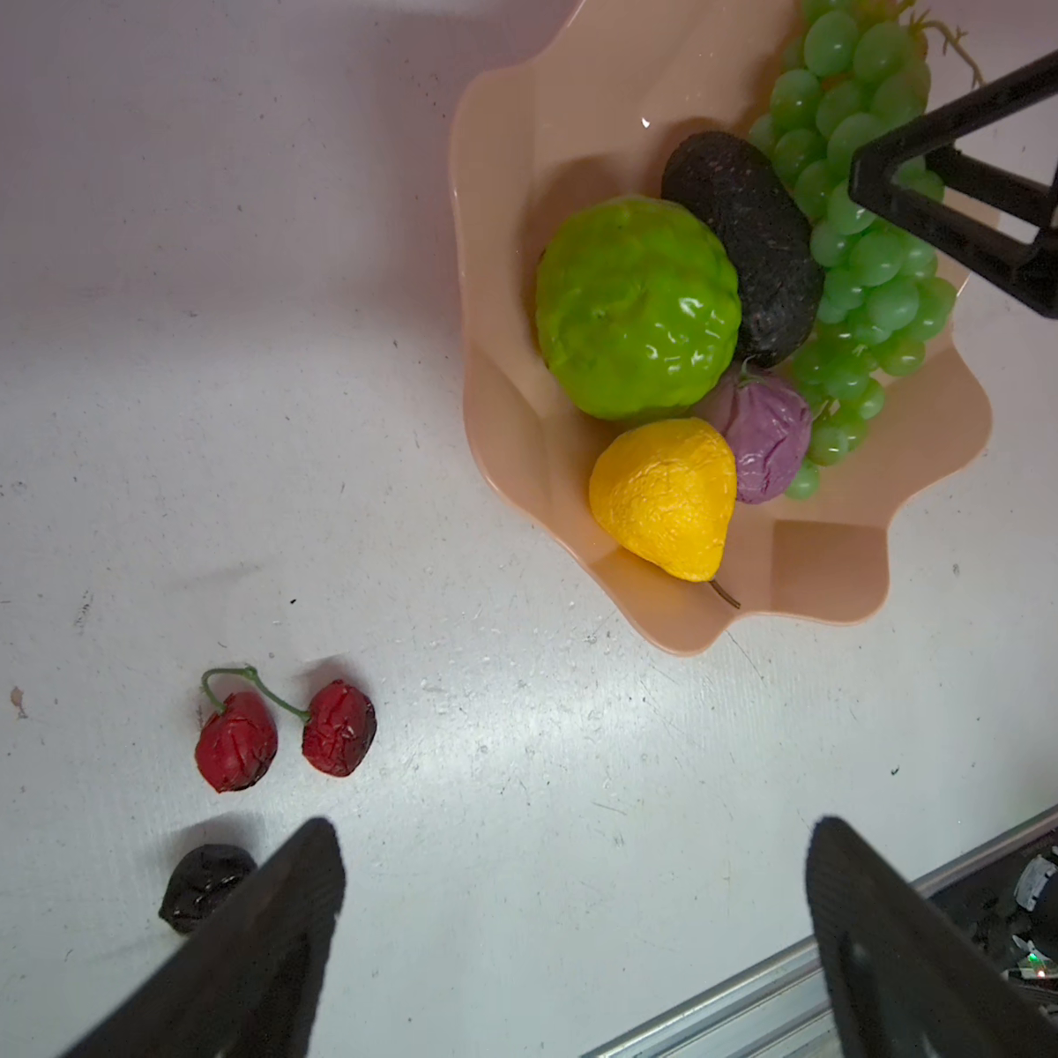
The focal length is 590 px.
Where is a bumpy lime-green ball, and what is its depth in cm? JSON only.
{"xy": [635, 270], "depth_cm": 19.5}
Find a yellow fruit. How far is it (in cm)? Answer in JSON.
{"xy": [665, 479], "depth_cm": 20.6}
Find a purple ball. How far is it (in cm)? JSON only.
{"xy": [758, 413], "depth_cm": 23.5}
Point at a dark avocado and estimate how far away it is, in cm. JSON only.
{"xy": [718, 178], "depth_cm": 23.1}
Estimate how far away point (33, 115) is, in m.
0.20
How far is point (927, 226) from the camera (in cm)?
19.2
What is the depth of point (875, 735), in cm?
35.8
